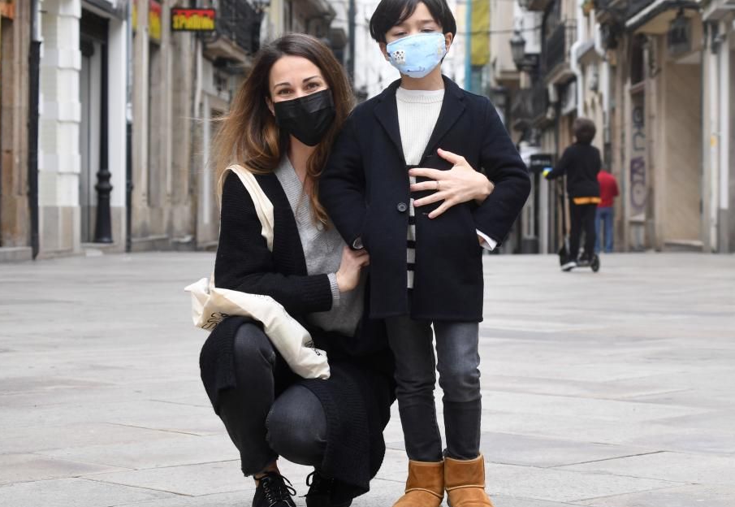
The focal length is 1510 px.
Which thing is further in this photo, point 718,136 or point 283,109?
point 718,136

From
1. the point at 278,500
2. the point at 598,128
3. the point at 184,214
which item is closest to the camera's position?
the point at 278,500

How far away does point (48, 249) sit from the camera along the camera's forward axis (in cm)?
2010

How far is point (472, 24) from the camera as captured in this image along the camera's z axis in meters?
68.3

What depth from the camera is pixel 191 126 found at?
29505mm

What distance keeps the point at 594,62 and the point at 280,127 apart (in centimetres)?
3457

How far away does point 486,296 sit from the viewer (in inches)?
509

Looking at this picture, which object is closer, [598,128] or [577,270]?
[577,270]

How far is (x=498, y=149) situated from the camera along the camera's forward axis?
3.93 m

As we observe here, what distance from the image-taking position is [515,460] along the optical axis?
4783 mm

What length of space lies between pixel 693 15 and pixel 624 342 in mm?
20170

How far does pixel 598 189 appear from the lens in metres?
17.3

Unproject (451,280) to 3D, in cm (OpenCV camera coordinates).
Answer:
(21, 7, 380)

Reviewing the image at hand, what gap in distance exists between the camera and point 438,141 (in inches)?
153

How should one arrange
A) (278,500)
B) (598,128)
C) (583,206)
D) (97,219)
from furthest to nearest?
(598,128) → (97,219) → (583,206) → (278,500)

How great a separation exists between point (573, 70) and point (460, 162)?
123 ft

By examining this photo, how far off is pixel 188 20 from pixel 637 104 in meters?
10.5

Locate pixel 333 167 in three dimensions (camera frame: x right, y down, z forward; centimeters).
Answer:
(-9, -22, 393)

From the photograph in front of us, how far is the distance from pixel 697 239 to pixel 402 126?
25810 mm

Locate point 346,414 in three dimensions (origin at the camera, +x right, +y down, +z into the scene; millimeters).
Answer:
(-55, 417, 3894)

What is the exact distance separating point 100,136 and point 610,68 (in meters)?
15.5

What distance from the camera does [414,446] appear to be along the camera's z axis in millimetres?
3930
